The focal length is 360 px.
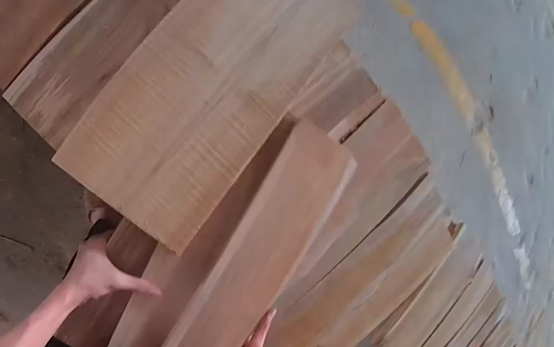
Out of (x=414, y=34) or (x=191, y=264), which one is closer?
(x=191, y=264)

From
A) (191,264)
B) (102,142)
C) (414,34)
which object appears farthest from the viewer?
(414,34)

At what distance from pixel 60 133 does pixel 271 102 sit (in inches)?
12.77

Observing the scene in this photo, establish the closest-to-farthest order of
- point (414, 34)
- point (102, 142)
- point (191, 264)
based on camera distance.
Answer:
point (102, 142), point (191, 264), point (414, 34)

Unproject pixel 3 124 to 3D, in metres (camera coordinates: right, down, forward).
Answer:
(-0.924, -0.213, 0.963)

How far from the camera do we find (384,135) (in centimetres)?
72.2

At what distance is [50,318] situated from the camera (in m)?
0.357

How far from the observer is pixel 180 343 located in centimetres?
45.9

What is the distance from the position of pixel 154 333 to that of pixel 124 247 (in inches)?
5.57

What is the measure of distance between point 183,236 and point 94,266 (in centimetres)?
13.6

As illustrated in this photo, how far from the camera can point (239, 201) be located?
0.543m

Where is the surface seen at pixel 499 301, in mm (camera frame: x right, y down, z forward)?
(1010, 480, 1261)

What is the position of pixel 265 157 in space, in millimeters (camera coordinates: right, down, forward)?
(-18, -25, 569)

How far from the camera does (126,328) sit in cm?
46.2

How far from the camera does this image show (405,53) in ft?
4.519

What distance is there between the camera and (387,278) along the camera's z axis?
2.584 feet

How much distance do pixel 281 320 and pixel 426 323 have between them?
748 millimetres

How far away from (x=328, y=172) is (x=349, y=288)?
0.311 metres

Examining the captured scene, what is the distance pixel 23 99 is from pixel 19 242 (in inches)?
32.57

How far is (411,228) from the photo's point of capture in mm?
784

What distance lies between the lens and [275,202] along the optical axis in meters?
0.526
